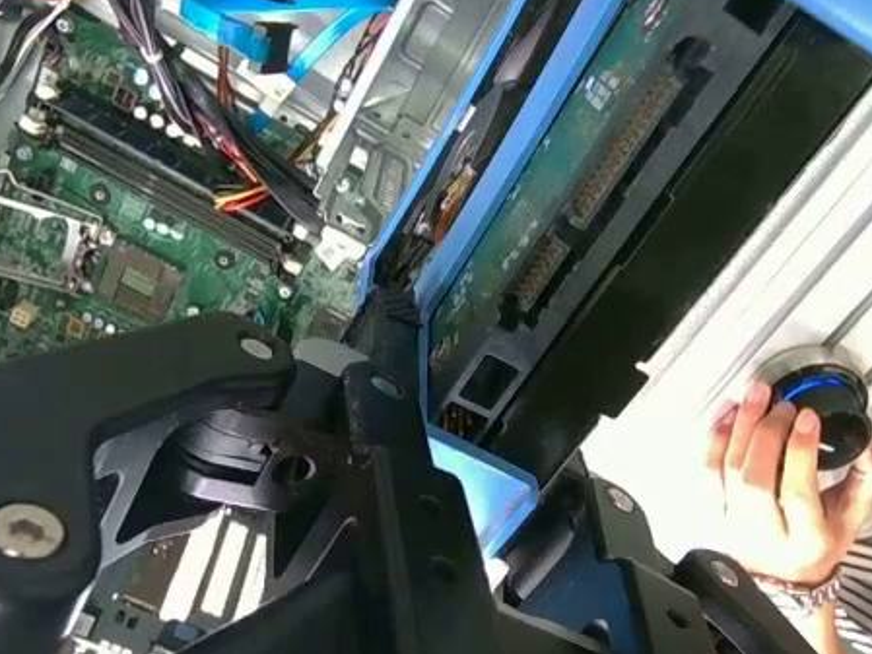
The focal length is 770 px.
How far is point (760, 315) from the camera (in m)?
0.470
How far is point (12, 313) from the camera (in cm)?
45.0
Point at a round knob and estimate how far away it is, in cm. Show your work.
Position in the image: (814, 379)
Opposite edges: (787, 353), (864, 451)
Size in pixels = sqrt((864 - 787)**2 + (451 - 353)**2) = 125 px
True size ~ 7.3 cm
Distance from the camera = focal length * true size / size in pixels = 770 * 7.3 / 125 = 45.0 cm
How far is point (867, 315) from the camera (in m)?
0.467
